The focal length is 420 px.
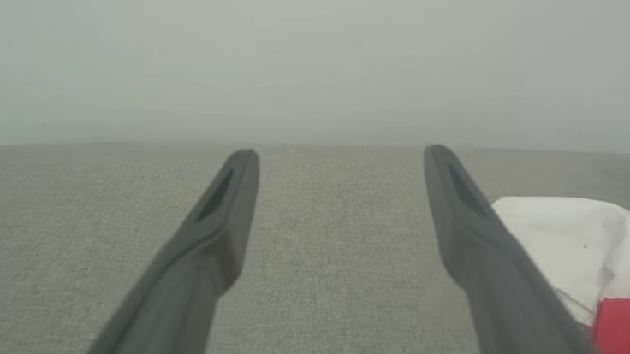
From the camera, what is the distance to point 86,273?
0.953ft

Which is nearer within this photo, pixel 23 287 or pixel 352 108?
pixel 23 287

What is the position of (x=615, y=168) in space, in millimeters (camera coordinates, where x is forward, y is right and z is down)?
(424, 331, -8)

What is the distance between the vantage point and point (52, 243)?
0.315 meters

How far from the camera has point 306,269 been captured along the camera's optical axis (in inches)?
11.42

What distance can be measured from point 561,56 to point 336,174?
16.14 inches

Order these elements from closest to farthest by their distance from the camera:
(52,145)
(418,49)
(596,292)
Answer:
(596,292), (52,145), (418,49)

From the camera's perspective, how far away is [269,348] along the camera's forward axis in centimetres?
24.4

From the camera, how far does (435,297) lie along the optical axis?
271 millimetres

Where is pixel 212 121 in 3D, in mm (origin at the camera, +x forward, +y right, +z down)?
(609, -145, -80)

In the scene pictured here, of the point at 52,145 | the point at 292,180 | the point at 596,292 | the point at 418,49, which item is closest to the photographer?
the point at 596,292

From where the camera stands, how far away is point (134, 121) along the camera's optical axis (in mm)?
609

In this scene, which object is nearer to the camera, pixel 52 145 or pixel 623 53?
pixel 52 145

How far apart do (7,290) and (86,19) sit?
1.246 ft

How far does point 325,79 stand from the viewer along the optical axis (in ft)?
1.883

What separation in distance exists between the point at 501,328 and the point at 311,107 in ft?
1.805

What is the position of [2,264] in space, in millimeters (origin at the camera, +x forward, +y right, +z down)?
(297, -204, 57)

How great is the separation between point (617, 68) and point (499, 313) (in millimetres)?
688

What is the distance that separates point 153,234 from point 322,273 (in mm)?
128

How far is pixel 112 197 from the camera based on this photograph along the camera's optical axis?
1.184 feet

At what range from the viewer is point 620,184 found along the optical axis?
389 mm

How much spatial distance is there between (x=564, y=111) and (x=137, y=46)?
2.055ft

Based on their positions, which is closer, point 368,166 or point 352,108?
point 368,166
